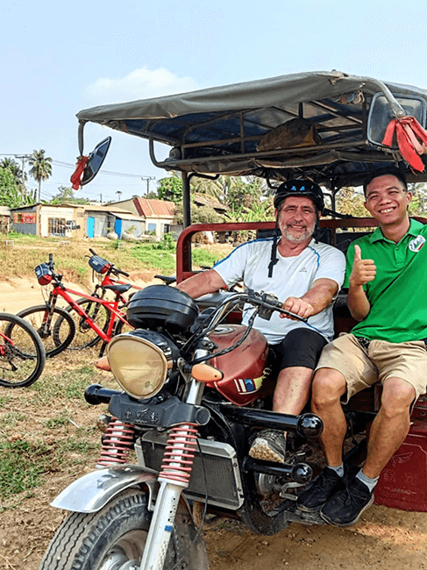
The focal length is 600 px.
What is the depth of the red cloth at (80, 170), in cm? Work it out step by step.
Endpoints: (83, 155), (75, 190)
Actual size ≈ 22.8 cm
Size in pixels = √((83 - 75)² + (190 - 155)²) = 36 px
Depth = focal length × actual size / size in pixels = 600 × 22.8 / 36 = 380.0 cm
